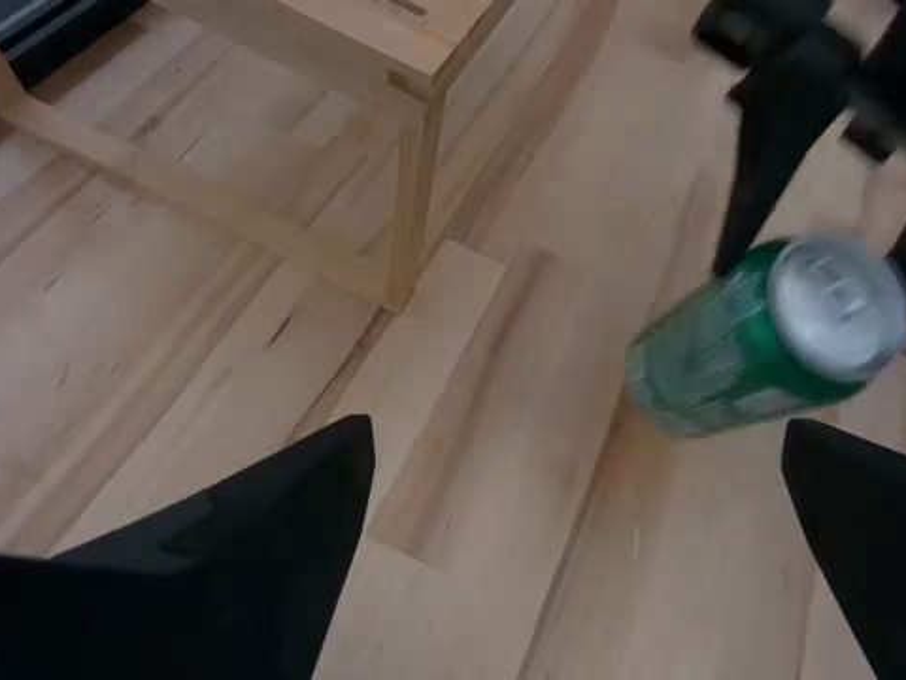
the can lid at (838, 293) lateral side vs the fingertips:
Right
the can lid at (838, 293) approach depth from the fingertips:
0.104 metres
